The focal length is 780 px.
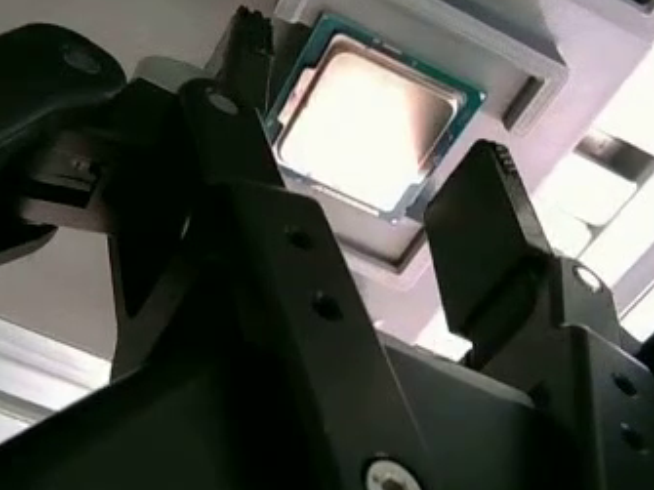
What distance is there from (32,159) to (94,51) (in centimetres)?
1.9

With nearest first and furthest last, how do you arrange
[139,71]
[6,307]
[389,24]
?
[139,71], [389,24], [6,307]

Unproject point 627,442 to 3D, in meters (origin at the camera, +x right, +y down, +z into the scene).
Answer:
(0.033, 0.022, 0.089)

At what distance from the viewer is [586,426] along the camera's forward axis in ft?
0.283

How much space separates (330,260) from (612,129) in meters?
0.117

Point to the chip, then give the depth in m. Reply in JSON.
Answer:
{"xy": [367, 120], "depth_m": 0.157}

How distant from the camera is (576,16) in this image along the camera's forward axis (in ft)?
0.510

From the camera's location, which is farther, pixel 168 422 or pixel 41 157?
pixel 41 157

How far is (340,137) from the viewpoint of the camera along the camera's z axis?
0.159m

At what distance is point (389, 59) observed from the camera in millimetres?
150

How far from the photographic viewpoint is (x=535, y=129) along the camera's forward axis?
17.2 cm

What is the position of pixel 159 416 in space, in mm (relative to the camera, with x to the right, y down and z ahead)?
(-15, 15, 69)

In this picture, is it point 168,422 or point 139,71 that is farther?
point 139,71

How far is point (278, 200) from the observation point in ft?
0.303

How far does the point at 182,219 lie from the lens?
0.101 meters

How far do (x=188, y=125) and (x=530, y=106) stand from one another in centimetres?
8.0

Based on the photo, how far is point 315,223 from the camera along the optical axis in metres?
0.092

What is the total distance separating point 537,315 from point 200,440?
0.203 feet
